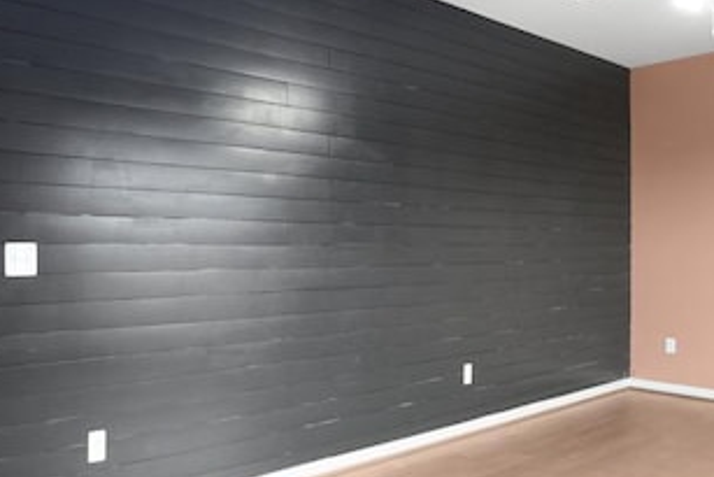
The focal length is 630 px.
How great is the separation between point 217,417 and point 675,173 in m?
4.63

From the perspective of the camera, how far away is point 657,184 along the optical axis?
589cm

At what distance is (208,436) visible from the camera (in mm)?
3062

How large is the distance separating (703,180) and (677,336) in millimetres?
1363

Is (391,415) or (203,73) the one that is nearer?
(203,73)

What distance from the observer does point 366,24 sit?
3.86 meters

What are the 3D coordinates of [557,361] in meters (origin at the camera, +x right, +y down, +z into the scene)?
(1.58, 0.99, 5.18)

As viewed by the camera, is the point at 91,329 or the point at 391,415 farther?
the point at 391,415

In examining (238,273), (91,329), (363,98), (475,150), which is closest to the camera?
(91,329)

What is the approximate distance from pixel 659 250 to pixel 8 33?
540 cm

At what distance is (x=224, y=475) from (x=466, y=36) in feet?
10.8

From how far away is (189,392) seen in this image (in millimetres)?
2996

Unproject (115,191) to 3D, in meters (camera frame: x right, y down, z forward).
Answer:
(-1.09, -0.21, 2.77)

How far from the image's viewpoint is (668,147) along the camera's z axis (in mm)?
5816

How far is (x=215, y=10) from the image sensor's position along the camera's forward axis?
3.14m

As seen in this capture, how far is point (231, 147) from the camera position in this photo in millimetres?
3176

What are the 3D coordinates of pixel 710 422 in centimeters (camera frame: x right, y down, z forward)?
(256, 134, 478)

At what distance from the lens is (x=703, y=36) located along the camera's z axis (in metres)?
5.09

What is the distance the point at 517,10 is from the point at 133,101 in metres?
2.89

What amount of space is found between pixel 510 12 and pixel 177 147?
2.77 m

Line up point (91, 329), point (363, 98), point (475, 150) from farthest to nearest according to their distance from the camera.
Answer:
1. point (475, 150)
2. point (363, 98)
3. point (91, 329)

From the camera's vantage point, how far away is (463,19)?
4.51 metres

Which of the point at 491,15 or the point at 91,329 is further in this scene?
the point at 491,15
